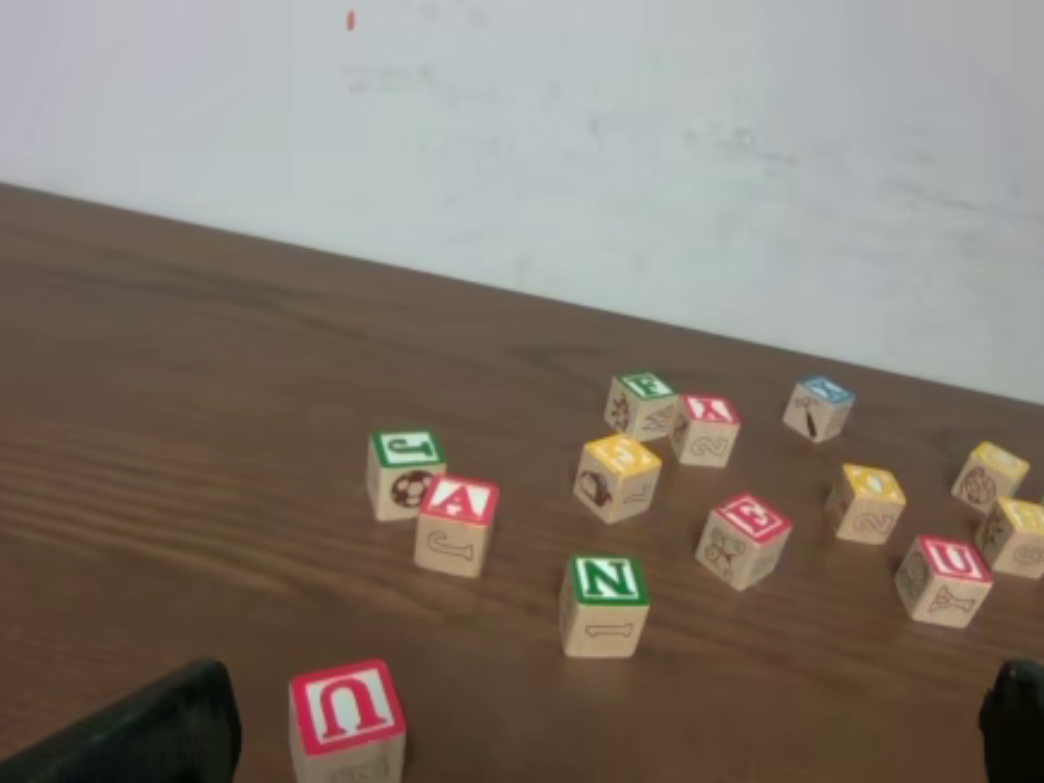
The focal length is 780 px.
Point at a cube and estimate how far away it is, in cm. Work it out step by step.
Pixel: (345, 707)
Edges: (289, 749), (405, 721)
Size in pixels = √((405 - 289)² + (749 - 721)²) = 119 px
Actual size ≈ 3.4 cm
Distance = focal length × actual size / size in pixels = 780 × 3.4 / 119 = 22.3 cm
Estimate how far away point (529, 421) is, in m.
0.457
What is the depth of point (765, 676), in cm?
32.8
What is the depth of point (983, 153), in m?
0.547
